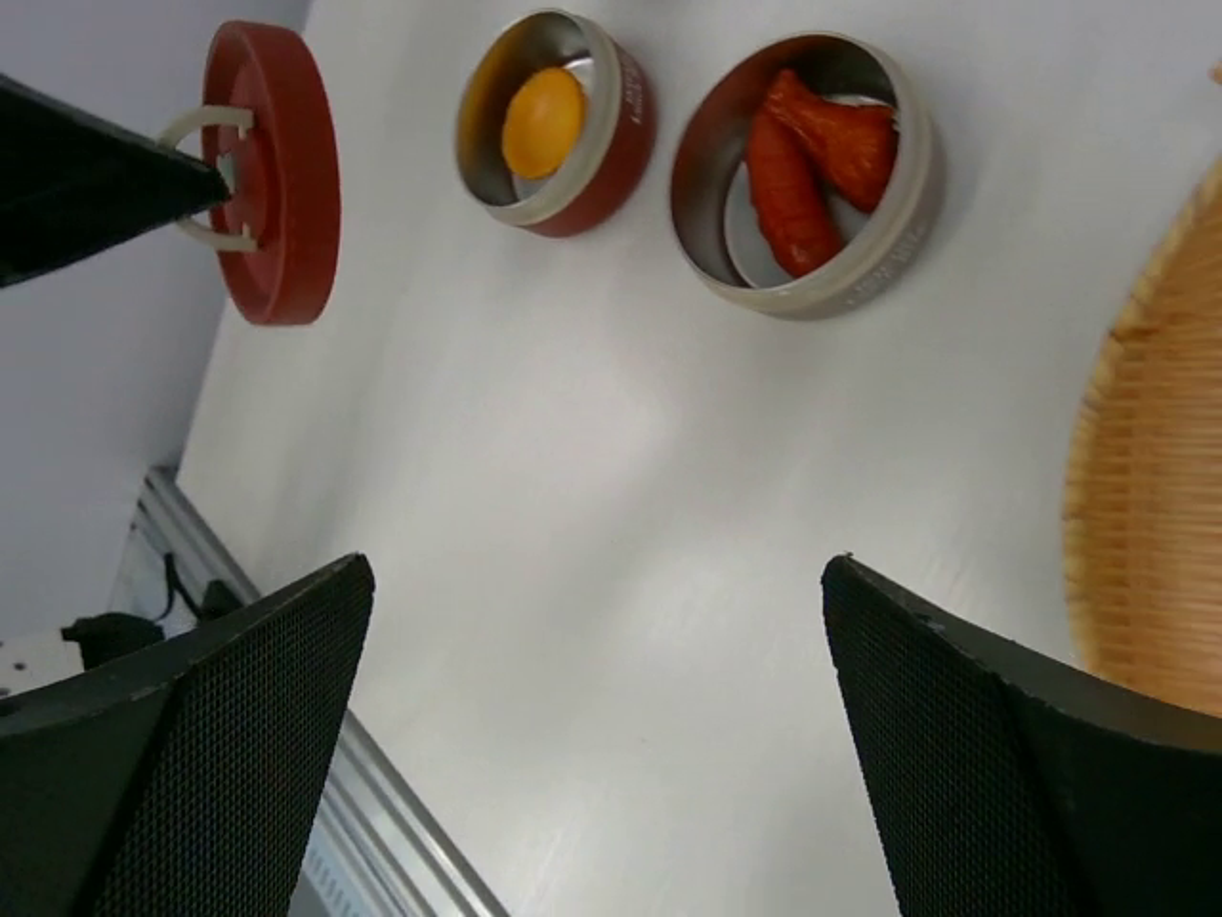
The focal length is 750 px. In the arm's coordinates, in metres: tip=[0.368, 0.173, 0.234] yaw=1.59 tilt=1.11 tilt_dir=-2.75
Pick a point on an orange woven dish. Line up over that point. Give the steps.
Orange woven dish: at (1142, 482)
Going straight down, the gripper lands at: (898, 559)
Error right in the picture ≈ 0.091 m
Error up in the picture ≈ 0.027 m
Picture right, in the arm's axes = (cos(yaw), sin(yaw)) = (cos(1.59), sin(1.59)) = (-0.019, 1.000)
Picture up, in the arm's axes = (-sin(yaw), cos(yaw)) = (-1.000, -0.019)
Move = error right * picture right + error up * picture up = 0.091 * (-0.019, 1.000) + 0.027 * (-1.000, -0.019) = (-0.029, 0.090) m
New position = tip + move = (0.368, 0.173) + (-0.029, 0.090) = (0.339, 0.263) m
Distance to move = sqrt((-0.029)^2 + 0.090^2) = 0.095 m
Lined up to begin with (within 0.02 m)? 0.095 >= 0.02, so no
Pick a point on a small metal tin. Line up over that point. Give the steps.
Small metal tin: at (728, 253)
Going straight down, the gripper lands at: (898, 559)
Error right in the picture ≈ -0.071 m
Error up in the picture ≈ 0.150 m
Picture right, in the arm's axes = (cos(yaw), sin(yaw)) = (cos(1.59), sin(1.59)) = (-0.019, 1.000)
Picture up, in the arm's axes = (-sin(yaw), cos(yaw)) = (-1.000, -0.019)
Move = error right * picture right + error up * picture up = -0.071 * (-0.019, 1.000) + 0.150 * (-1.000, -0.019) = (-0.149, -0.074) m
New position = tip + move = (0.368, 0.173) + (-0.149, -0.074) = (0.219, 0.099) m
Distance to move = sqrt((-0.149)^2 + (-0.074)^2) = 0.166 m
Lined up to begin with (within 0.02 m)? 0.166 >= 0.02, so no
